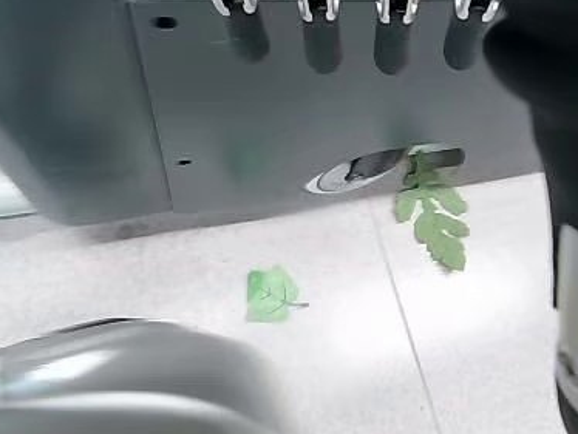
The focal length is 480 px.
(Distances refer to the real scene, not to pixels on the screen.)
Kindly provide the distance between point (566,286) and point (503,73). 3.8 cm
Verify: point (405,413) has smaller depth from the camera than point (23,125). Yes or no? no
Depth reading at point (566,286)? 7.5 cm
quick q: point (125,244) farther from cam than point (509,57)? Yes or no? yes
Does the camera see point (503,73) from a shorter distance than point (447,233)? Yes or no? yes
